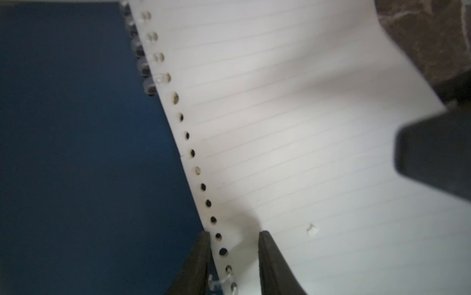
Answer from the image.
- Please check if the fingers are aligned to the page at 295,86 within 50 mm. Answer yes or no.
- No
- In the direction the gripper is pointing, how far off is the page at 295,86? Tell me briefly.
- Around 39 mm forward.
